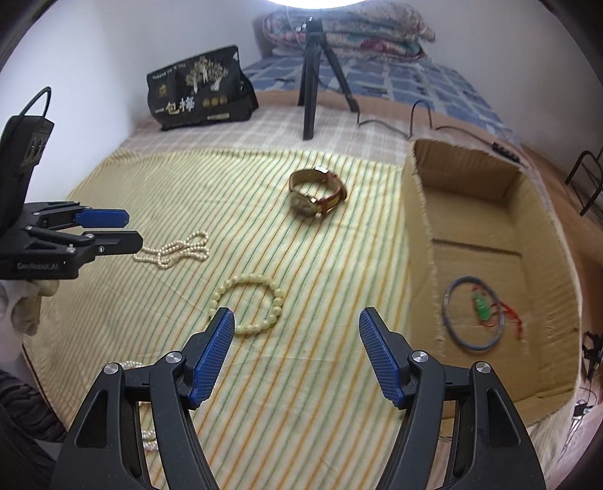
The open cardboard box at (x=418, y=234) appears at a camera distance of 161 millimetres.
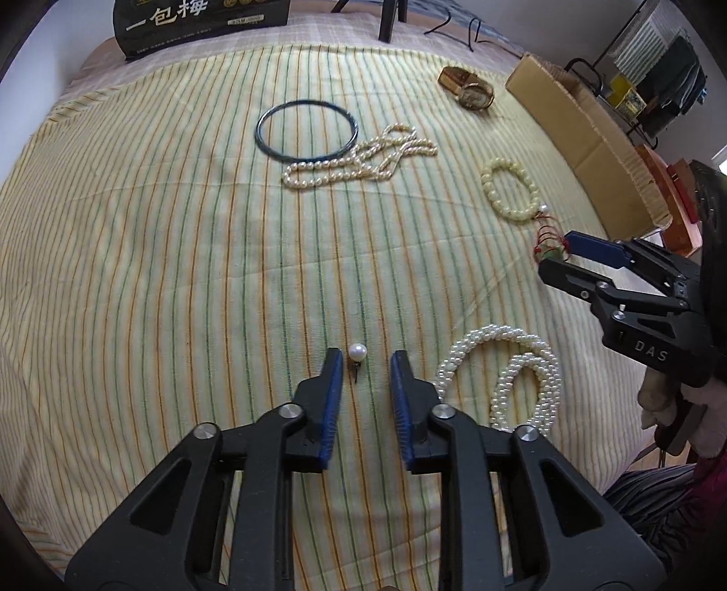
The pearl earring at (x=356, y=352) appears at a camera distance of 124 millimetres.
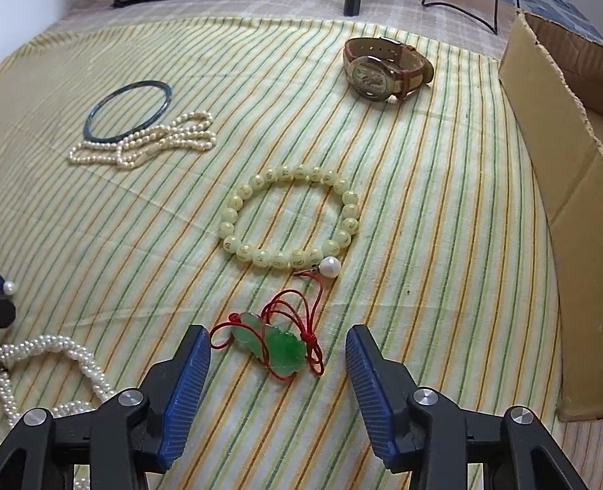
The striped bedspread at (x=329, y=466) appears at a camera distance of 103 millimetres.
